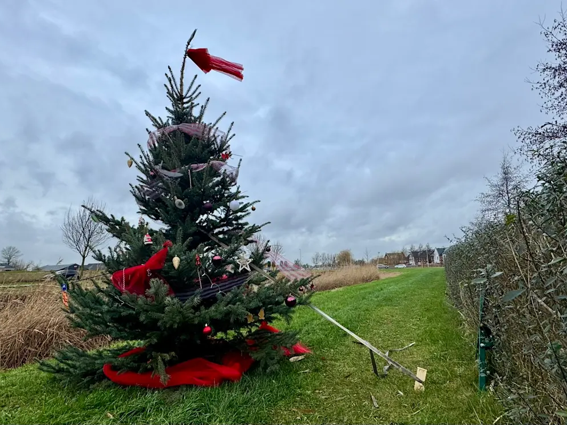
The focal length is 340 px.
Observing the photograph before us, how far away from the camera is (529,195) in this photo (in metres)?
2.12

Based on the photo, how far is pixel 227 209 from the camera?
4.17 m

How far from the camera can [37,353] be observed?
5.23m

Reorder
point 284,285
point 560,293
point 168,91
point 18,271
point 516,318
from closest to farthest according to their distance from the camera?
point 560,293 < point 516,318 < point 284,285 < point 168,91 < point 18,271

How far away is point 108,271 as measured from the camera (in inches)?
145

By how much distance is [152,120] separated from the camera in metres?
4.42

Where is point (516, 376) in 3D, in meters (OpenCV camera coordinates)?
(1.81, 1.28, 2.67)

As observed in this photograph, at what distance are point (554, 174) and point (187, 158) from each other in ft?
11.8

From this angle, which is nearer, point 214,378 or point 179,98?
point 214,378

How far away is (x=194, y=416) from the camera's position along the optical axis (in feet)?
8.95

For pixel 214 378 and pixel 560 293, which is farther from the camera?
pixel 214 378

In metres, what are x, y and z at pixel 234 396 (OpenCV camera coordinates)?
(-0.44, 1.62, 3.02)

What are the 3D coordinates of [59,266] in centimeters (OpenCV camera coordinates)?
(-466, 112, 706)

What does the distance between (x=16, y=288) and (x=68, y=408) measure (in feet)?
15.7

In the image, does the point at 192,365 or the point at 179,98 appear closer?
the point at 192,365

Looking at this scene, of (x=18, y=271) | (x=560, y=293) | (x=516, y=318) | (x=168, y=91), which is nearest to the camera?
(x=560, y=293)

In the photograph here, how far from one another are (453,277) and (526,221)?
7025 millimetres

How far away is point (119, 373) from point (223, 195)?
216 cm

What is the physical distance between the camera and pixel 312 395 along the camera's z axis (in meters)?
3.26

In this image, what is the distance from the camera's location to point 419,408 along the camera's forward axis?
2895mm

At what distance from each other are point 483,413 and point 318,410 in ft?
4.22

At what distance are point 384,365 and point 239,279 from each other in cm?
199

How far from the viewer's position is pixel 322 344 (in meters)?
5.02
